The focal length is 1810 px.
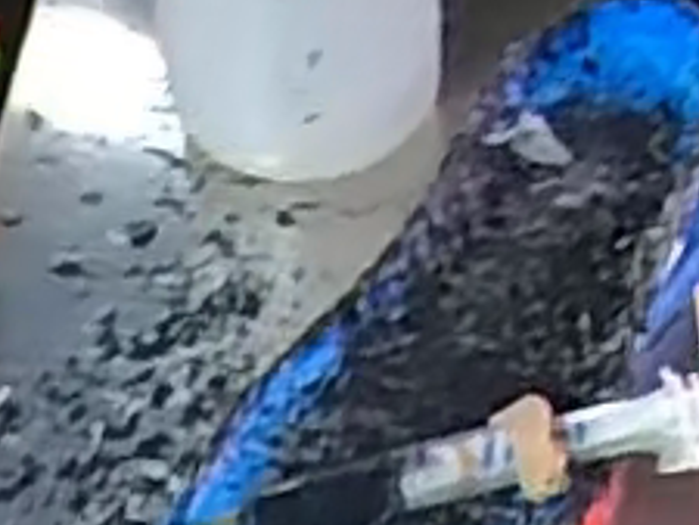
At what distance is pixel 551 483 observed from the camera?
46.9 cm

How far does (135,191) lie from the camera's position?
611 mm

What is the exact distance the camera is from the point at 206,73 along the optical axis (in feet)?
1.93

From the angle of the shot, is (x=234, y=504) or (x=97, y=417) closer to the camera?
(x=234, y=504)

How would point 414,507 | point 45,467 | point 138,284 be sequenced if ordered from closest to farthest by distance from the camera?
point 414,507
point 45,467
point 138,284

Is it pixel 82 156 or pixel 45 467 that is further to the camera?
pixel 82 156

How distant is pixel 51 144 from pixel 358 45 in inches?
4.75

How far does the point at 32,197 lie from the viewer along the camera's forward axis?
2.022 feet

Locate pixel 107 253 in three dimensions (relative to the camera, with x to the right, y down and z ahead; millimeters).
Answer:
(-79, -3, 591)

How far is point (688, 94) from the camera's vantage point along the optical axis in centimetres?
58.0

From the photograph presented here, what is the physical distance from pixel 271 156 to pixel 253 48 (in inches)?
1.77

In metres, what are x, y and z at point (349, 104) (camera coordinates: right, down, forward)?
(0.000, -0.052, 0.598)

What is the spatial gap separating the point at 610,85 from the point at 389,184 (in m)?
0.08

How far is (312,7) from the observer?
22.33 inches

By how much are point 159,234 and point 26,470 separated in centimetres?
10.5

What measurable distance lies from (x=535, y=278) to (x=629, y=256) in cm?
2.8

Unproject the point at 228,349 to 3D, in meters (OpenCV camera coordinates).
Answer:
(-0.037, 0.027, 0.558)

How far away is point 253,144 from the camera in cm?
60.9

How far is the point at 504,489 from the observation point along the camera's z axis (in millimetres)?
478

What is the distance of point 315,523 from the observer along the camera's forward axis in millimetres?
474

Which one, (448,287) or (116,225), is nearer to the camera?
(448,287)

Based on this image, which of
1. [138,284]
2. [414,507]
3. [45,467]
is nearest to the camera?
[414,507]

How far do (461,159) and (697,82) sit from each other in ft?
0.28
